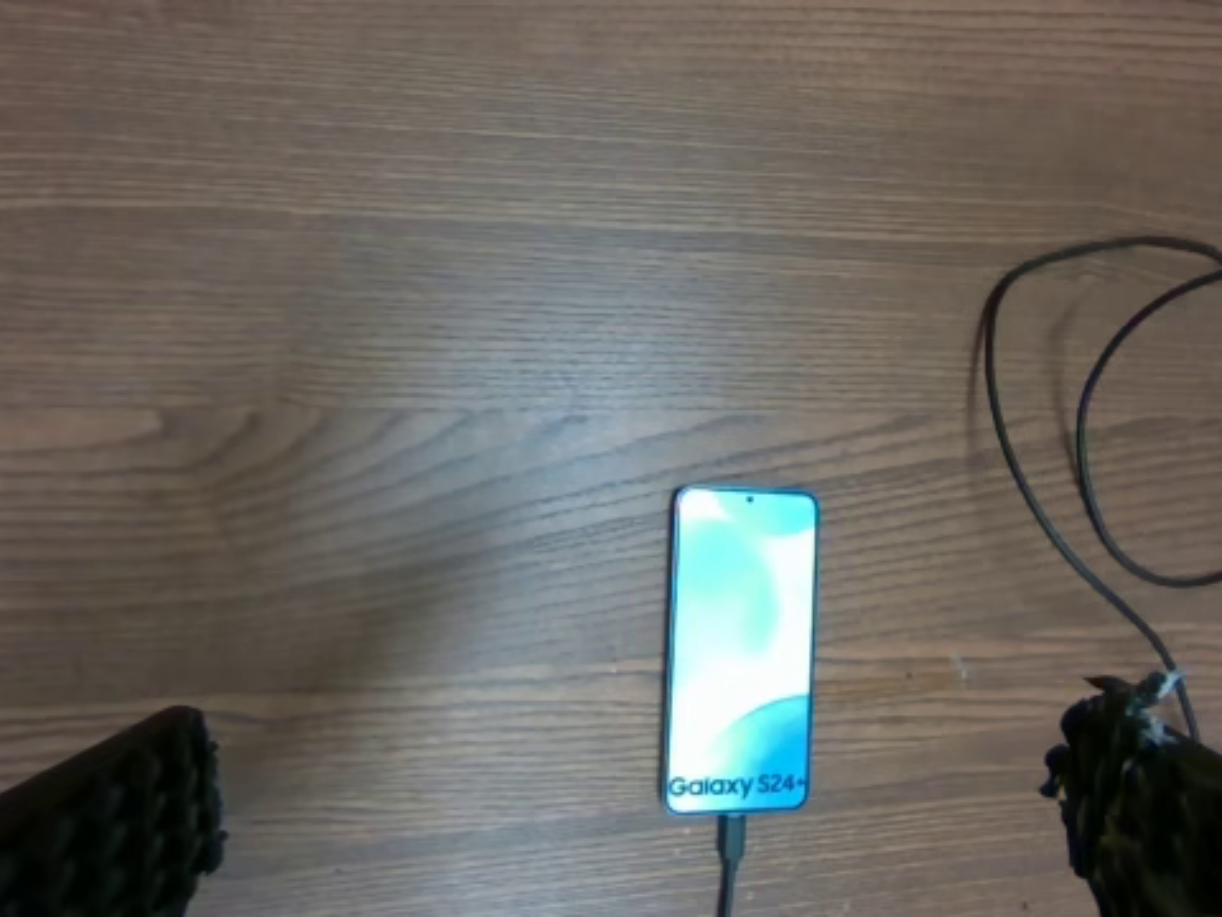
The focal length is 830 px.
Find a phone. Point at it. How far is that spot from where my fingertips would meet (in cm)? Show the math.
Where the fingertips would meet: pixel (609, 753), depth ~ 9.5 cm
Phone: pixel (744, 531), depth ~ 40.7 cm
Forward = object depth - fingertip depth = 40.7 - 9.5 = 31.2 cm
Right of the fingertips ~ 6.3 cm
Down from the fingertips ~ 0.1 cm
Distance = sqrt(forward**2 + right**2 + down**2) = sqrt(31.2**2 + 6.3**2 + 0.1**2) = 31.8 cm
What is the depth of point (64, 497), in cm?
34.4
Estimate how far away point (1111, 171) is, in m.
0.481
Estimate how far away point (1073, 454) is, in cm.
46.6
